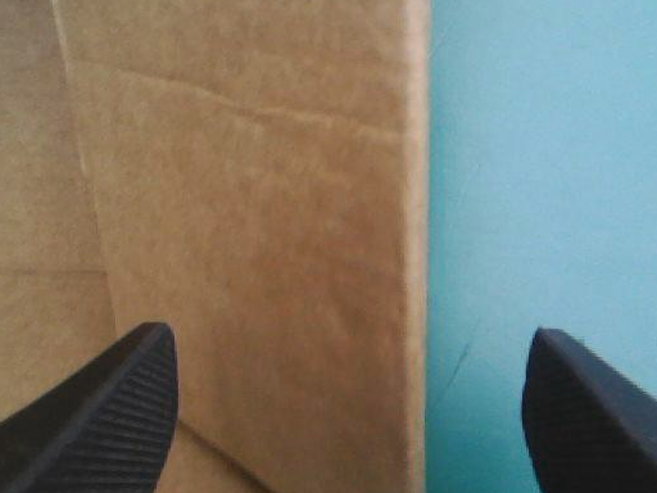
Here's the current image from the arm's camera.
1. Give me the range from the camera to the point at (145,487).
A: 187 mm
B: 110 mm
B
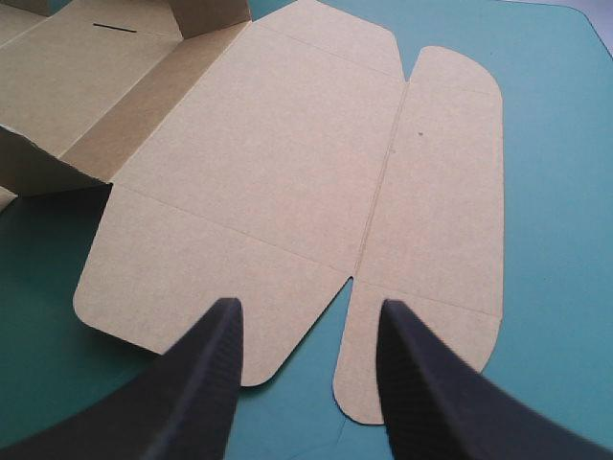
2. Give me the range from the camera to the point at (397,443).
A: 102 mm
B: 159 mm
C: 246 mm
A
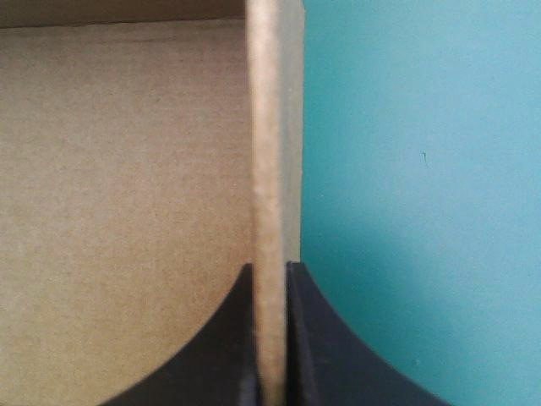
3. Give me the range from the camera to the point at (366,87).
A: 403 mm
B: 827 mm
A
